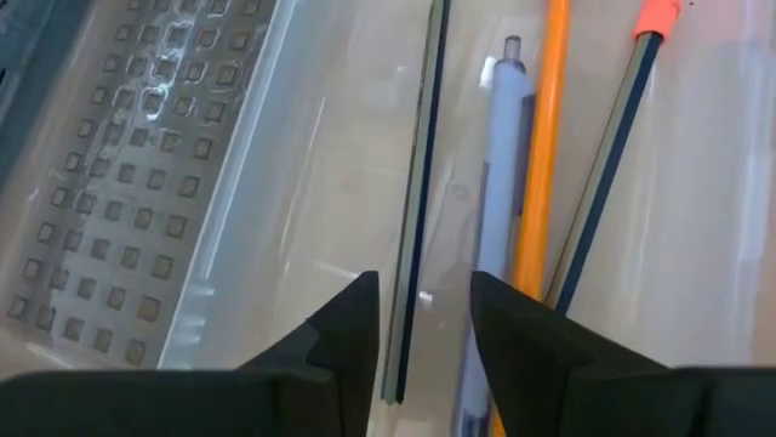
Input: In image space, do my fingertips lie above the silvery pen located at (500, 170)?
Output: no
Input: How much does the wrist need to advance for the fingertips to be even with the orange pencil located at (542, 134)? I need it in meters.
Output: about 0.030 m
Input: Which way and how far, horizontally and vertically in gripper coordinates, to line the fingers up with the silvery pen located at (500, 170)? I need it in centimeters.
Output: right by 2.4 cm; up by 2.8 cm
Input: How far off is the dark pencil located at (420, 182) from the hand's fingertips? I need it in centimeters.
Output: about 4.4 cm
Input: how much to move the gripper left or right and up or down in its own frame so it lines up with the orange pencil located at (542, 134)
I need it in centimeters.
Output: right by 3.8 cm; up by 3.9 cm
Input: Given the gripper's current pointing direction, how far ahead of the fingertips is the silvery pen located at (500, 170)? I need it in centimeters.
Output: about 2.5 cm
